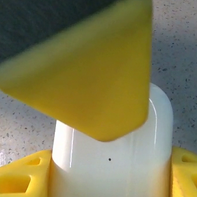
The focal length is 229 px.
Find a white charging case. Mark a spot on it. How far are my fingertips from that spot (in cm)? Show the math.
Where the fingertips would meet: at (109, 162), depth ~ 9.3 cm
White charging case: at (111, 163), depth ~ 7.6 cm
Ahead = object depth - fingertip depth = 7.6 - 9.3 = -1.7 cm
Right of the fingertips ~ 0.0 cm
Down from the fingertips ~ -0.6 cm
Distance = sqrt(ahead**2 + right**2 + down**2) = sqrt((-1.7)**2 + 0.0**2 + (-0.6)**2) = 1.8 cm
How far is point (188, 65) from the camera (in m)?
0.268
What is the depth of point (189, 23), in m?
0.301
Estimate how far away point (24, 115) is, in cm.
25.2
